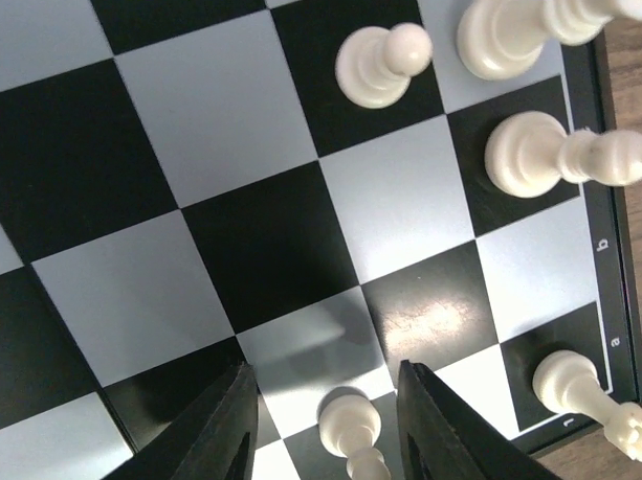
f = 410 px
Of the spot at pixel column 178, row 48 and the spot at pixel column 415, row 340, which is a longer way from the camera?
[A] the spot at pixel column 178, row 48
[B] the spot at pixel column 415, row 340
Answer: [B] the spot at pixel column 415, row 340
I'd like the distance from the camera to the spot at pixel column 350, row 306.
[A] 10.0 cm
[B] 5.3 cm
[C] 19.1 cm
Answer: [A] 10.0 cm
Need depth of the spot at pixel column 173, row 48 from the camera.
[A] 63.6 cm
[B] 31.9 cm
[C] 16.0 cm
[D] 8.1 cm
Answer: [D] 8.1 cm
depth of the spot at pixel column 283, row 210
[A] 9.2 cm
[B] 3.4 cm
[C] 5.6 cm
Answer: [A] 9.2 cm
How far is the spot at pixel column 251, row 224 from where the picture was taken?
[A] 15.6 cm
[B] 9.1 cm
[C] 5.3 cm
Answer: [B] 9.1 cm
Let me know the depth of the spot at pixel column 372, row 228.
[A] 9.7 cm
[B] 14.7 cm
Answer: [A] 9.7 cm
